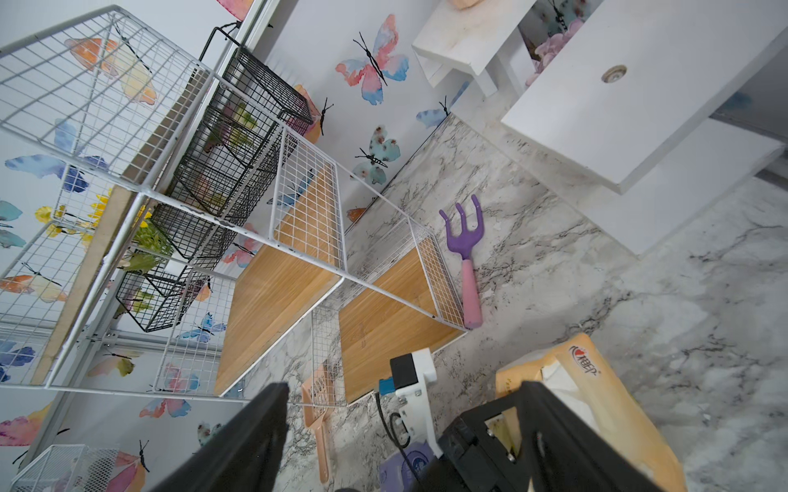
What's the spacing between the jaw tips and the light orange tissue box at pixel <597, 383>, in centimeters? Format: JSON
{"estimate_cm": 21.2}
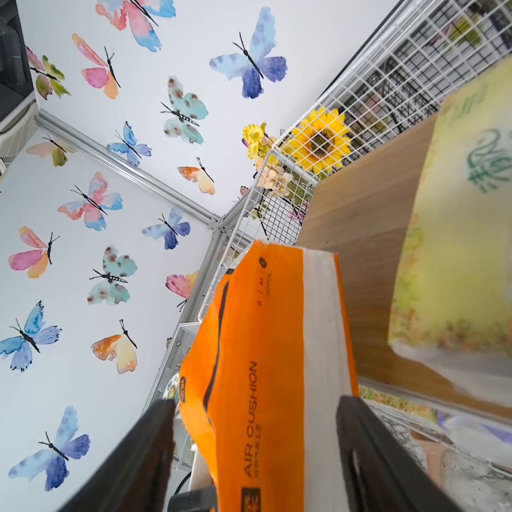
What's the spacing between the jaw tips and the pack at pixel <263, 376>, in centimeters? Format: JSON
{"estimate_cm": 2.4}
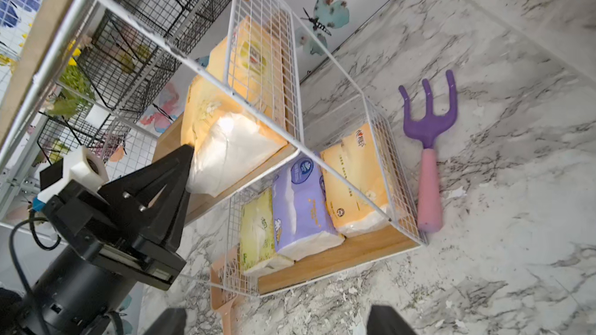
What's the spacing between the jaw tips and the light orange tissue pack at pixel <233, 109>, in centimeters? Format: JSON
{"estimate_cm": 14.4}
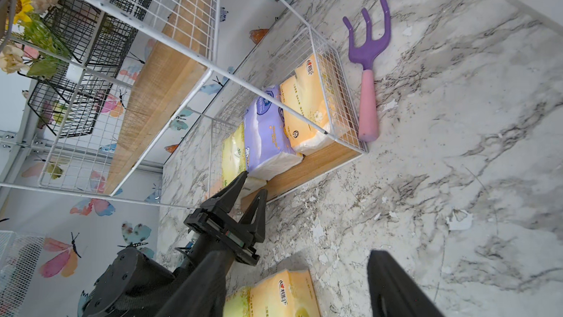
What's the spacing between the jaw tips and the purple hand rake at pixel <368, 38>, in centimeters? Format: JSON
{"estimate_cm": 37.7}
